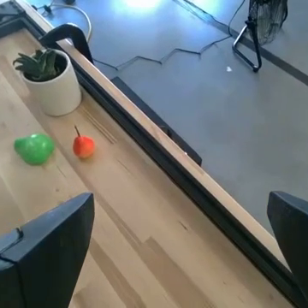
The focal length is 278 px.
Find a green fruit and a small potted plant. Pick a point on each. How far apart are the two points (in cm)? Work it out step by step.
Green fruit: pixel (36, 148), depth ~ 40.0 cm
Small potted plant: pixel (48, 78), depth ~ 41.3 cm
Offset in the image plane ~ 10.6 cm
Depth offset = 41.3 - 40.0 = 1.3 cm
Straight-line distance = sqrt(offset in the image plane**2 + depth offset**2) = sqrt(10.6**2 + 1.3**2) = 10.7 cm
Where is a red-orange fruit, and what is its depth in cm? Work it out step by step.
Position in the image: (84, 145)
Opposite edges: (74, 141), (94, 144)
Apparent size = sqrt((94 - 74)**2 + (144 - 141)**2) = 20 px
True size ~ 2.9 cm
Depth = focal length * true size / apparent size = 278 * 2.9 / 20 = 40.3 cm
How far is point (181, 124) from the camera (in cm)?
152.3
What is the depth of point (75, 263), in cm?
8.7
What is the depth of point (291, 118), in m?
1.521
